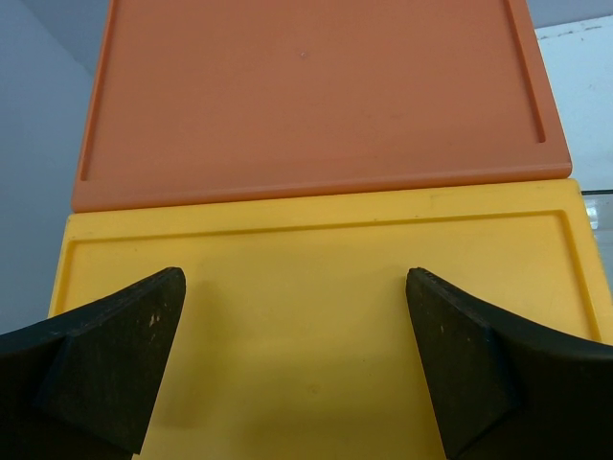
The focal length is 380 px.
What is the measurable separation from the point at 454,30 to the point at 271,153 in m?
0.11

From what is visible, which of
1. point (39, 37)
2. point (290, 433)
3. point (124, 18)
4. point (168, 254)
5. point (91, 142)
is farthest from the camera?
point (39, 37)

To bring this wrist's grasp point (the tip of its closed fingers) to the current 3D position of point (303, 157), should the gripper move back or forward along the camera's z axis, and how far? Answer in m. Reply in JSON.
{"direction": "forward", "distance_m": 0.025}

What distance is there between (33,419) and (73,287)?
0.12 m

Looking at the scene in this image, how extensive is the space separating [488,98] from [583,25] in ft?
1.34

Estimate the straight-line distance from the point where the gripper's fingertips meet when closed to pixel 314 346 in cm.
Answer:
2.9

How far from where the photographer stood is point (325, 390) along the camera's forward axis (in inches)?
5.68

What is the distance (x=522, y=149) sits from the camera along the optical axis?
0.529 ft

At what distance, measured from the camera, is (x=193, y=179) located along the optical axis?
0.18 meters

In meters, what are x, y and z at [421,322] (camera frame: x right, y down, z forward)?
(0.040, 0.031, 0.131)

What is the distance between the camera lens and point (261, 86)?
0.19 meters

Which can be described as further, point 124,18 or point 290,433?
point 124,18

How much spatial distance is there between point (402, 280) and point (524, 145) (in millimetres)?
81

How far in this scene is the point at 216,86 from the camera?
192mm

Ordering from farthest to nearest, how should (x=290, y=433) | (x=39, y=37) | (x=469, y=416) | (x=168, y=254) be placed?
(x=39, y=37), (x=168, y=254), (x=290, y=433), (x=469, y=416)

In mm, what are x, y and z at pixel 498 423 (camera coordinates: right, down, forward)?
(40, 40, 78)

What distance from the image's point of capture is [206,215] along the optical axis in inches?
6.71

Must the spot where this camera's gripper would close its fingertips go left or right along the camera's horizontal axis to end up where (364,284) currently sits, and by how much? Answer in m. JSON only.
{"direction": "right", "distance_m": 0.029}

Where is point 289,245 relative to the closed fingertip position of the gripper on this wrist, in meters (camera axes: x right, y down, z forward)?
(-0.003, -0.012, 0.014)

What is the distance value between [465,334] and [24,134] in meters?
0.40

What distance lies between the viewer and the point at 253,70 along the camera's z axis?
0.632 ft

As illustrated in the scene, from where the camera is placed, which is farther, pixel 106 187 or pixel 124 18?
pixel 124 18

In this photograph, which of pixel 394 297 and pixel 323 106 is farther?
pixel 323 106

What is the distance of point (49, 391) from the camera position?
74 mm

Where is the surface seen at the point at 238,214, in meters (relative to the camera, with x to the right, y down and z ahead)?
(-0.032, -0.009, 0.169)

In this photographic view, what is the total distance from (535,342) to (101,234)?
17.5 cm

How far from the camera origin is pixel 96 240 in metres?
0.17
